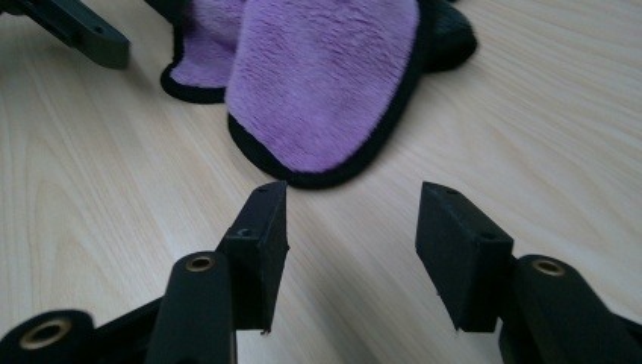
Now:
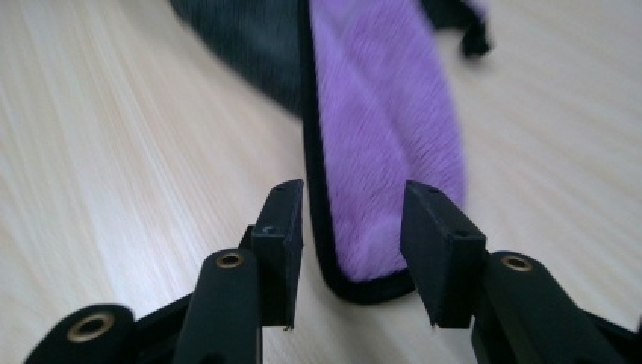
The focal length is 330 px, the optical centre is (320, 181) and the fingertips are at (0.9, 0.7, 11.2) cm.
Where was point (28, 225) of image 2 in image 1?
[94, 231]
